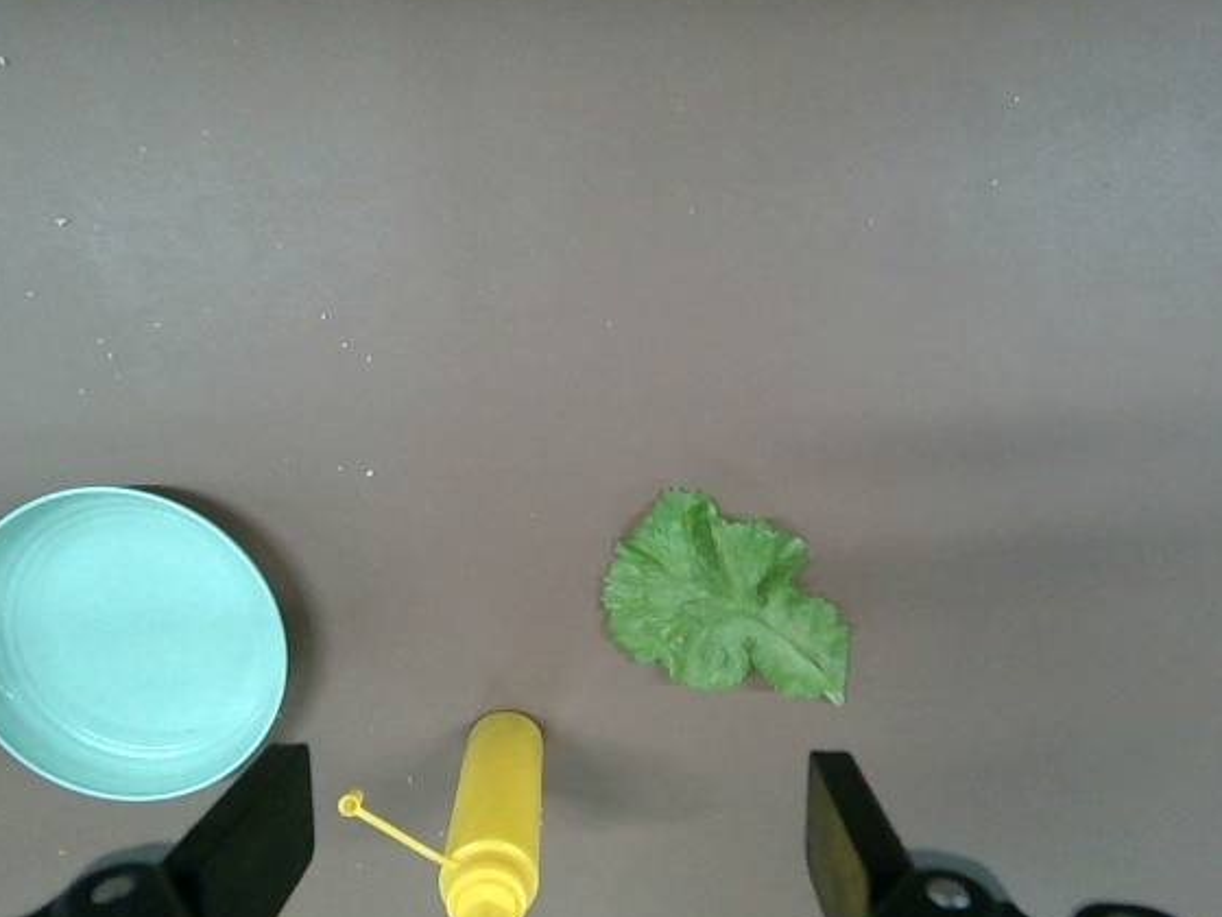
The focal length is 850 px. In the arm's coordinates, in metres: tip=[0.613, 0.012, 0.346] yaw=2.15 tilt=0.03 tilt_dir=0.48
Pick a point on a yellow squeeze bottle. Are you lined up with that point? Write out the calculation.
Yellow squeeze bottle: pixel (489, 878)
Going straight down, the gripper lands at: (601, 474)
Error right in the image ≈ -0.052 m
Error up in the image ≈ -0.167 m
Image right, in the arm's axes = (cos(yaw), sin(yaw)) = (cos(2.15), sin(2.15)) = (-0.547, 0.837)
Image up, in the arm's axes = (-sin(yaw), cos(yaw)) = (-0.837, -0.547)
Move = error right × image right + error up × image up = -0.052 × (-0.547, 0.837) + (-0.167) × (-0.837, -0.547) = (0.168, 0.048) m
New position = tip + move = (0.613, 0.012) + (0.168, 0.048) = (0.781, 0.060) m
Distance to move = √(0.168² + 0.048²) = 0.175 m
Lined up (within 0.02 m)? 0.175 ≥ 0.02, so no
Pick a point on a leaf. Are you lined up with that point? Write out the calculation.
Leaf: pixel (701, 601)
Going straight down, the gripper lands at: (601, 474)
Error right in the image ≈ 0.060 m
Error up in the image ≈ -0.078 m
Image right, in the arm's axes = (cos(yaw), sin(yaw)) = (cos(2.15), sin(2.15)) = (-0.547, 0.837)
Image up, in the arm's axes = (-sin(yaw), cos(yaw)) = (-0.837, -0.547)
Move = error right × image right + error up × image up = 0.060 × (-0.547, 0.837) + (-0.078) × (-0.837, -0.547) = (0.032, 0.093) m
New position = tip + move = (0.613, 0.012) + (0.032, 0.093) = (0.645, 0.105) m
Distance to move = √(0.032² + 0.093²) = 0.098 m
Lined up (within 0.02 m)? 0.098 ≥ 0.02, so no
